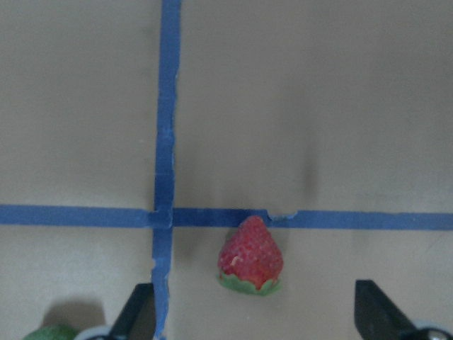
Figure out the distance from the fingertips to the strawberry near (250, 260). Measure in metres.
0.023 m

